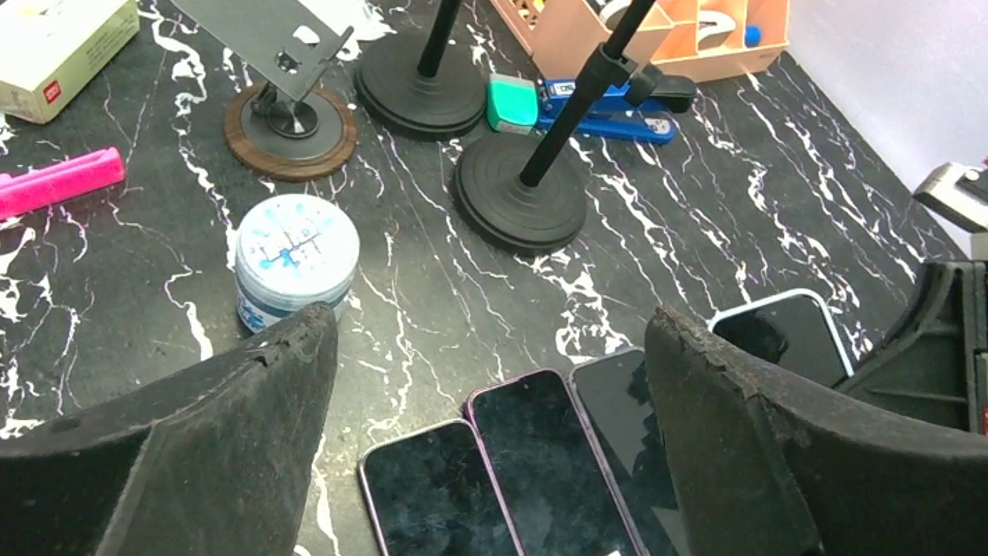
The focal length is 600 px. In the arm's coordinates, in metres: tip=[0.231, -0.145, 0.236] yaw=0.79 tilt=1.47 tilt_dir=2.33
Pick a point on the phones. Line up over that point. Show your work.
Phones: at (563, 462)
Spot straight below the gripper: (350, 492)
Offset right in the picture ≈ 0.125 m
Offset up in the picture ≈ 0.026 m
Picture right, in the arm's axes = (cos(yaw), sin(yaw)) = (cos(0.79), sin(0.79)) = (0.704, 0.710)
Picture up, in the arm's axes = (-sin(yaw), cos(yaw)) = (-0.710, 0.704)
Move = offset right · picture right + offset up · picture up = 0.125 · (0.704, 0.710) + 0.026 · (-0.710, 0.704) = (0.070, 0.107) m
Target = tip + move = (0.231, -0.145) + (0.070, 0.107) = (0.301, -0.038) m
Distance to move = √(0.070² + 0.107²) = 0.128 m
Lined up before moving (within 0.02 m)? 0.128 ≥ 0.02, so no
